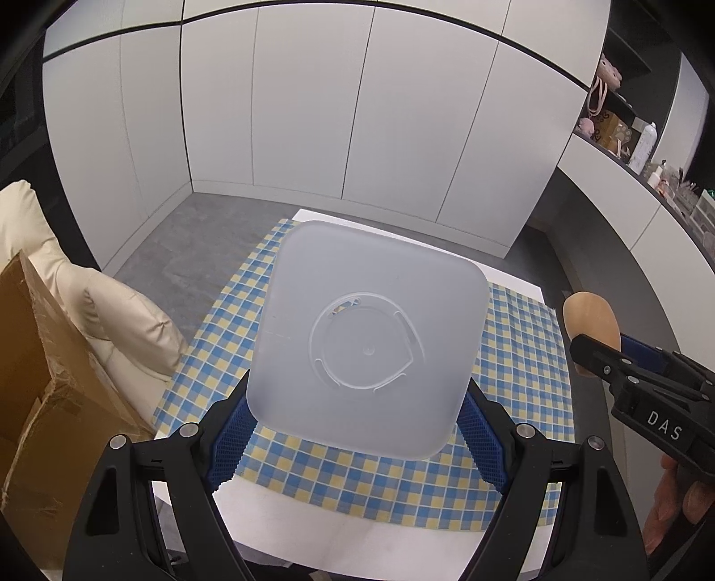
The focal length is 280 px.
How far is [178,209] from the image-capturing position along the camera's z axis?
1175 mm

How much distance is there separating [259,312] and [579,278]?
5.697 feet

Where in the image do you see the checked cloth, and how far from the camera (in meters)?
[358, 483], 0.242 meters

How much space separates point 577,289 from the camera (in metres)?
1.25

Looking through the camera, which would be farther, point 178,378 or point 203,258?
point 203,258

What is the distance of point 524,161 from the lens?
890 mm

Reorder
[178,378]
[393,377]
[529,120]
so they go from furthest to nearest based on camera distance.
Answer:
[529,120], [178,378], [393,377]

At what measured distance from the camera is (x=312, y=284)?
9.0 cm

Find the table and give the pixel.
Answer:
(277, 532)

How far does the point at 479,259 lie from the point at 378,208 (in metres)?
0.56

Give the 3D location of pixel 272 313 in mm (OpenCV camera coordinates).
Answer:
(-28, 4, 89)

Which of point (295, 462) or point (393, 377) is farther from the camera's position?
point (295, 462)

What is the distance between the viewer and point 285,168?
1144 mm

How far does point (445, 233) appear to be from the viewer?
127.2 cm

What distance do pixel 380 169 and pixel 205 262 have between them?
32.68 inches

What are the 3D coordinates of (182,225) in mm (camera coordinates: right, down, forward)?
(-833, -365, 1098)

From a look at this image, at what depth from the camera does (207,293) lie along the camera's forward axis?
0.90m

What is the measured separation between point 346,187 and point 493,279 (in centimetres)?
91.0

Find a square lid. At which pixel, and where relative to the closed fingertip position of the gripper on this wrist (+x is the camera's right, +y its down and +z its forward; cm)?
[369,340], offset (0.5, -2.2, -4.1)

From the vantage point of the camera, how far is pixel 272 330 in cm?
8.9
